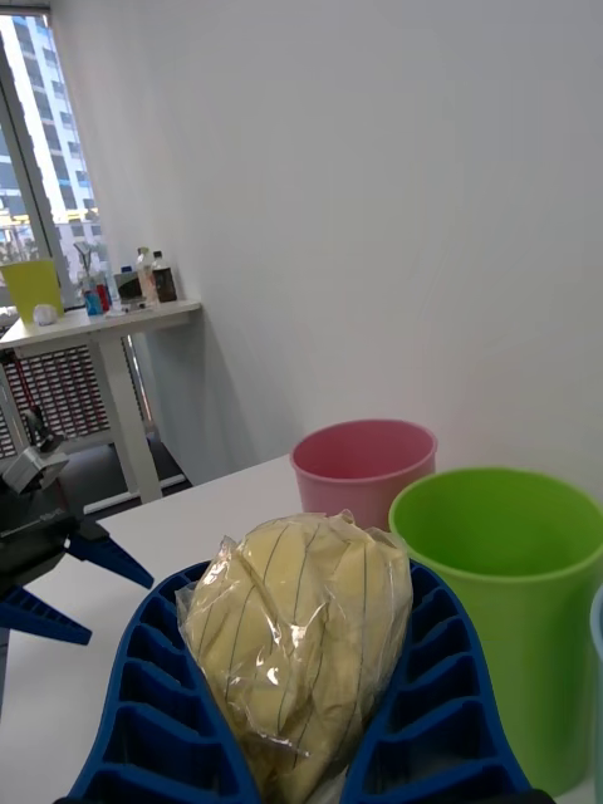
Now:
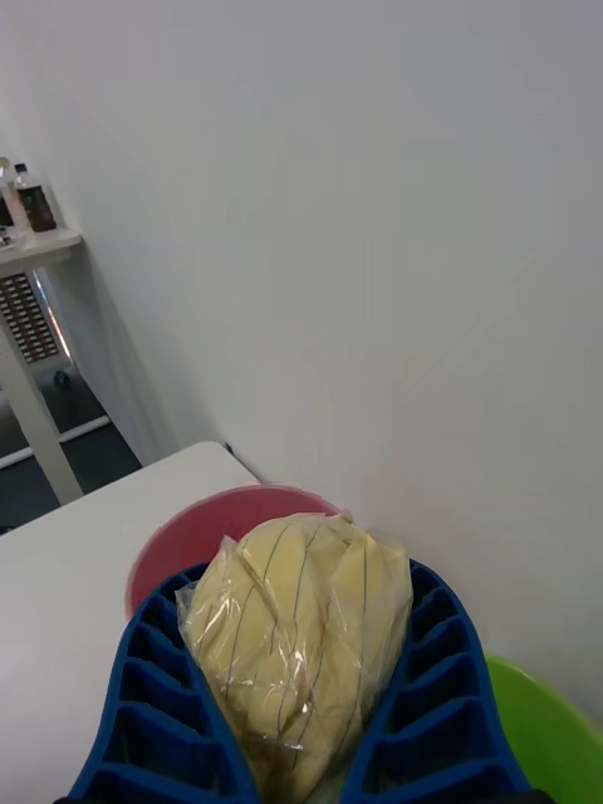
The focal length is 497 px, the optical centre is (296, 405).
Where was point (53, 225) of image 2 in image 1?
[174, 297]
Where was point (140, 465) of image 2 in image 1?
hidden
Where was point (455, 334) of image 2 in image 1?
[498, 310]
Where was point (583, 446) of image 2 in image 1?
[574, 359]
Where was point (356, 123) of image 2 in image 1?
[437, 196]
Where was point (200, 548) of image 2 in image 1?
[325, 460]
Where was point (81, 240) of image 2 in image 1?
[199, 306]
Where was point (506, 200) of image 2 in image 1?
[522, 226]
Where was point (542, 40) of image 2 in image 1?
[533, 150]
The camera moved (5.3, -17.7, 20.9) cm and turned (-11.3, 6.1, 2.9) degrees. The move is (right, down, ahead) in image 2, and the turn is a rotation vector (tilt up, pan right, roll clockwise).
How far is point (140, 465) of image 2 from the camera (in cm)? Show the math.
In image 1: hidden, so can't triangulate
Depth: about 229.4 cm
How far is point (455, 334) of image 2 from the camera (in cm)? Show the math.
In image 1: (498, 310)
Lens distortion: small
Corrected for the turn = (498, 310) rotated by (11.3, -6.1, -2.9) degrees = (441, 199)
Parallax in y = 199 - 334 = -135 px
Pixels from centre = 199 - 405 = -206 px
Depth = (focal length * move down - pixels from centre * move ahead) / parallax = (497 * (-17.7) - (-206) * 20.9) / (-135) = (-8796.9 - (-4305.4)) / (-135) = -4491.5 / (-135) = 33.3 cm
